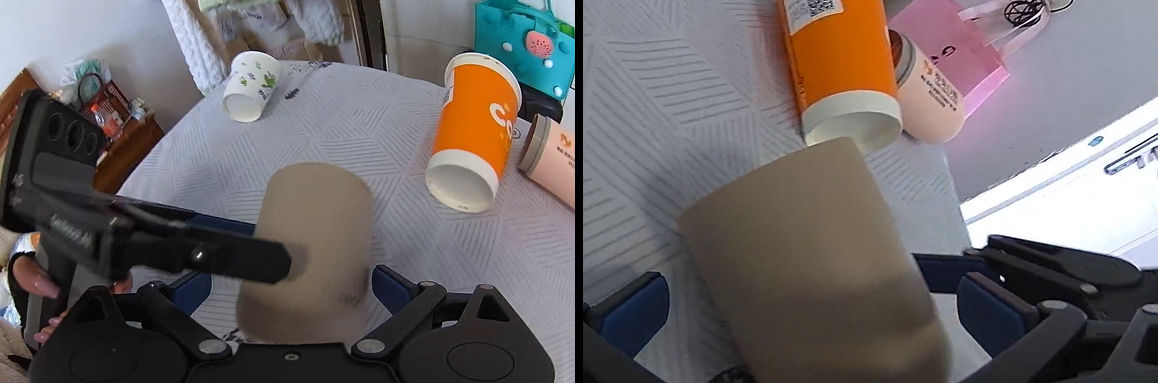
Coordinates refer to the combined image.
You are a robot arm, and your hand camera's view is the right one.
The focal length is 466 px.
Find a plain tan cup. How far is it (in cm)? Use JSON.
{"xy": [811, 264], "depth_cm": 13.4}
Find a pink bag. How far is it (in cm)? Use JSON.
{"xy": [953, 41], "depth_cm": 94.6}
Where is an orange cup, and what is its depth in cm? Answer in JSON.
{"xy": [842, 47], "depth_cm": 25.8}
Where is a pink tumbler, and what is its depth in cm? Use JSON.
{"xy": [929, 90], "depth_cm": 35.0}
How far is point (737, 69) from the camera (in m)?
0.26
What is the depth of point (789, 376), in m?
0.14
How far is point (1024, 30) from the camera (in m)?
0.87
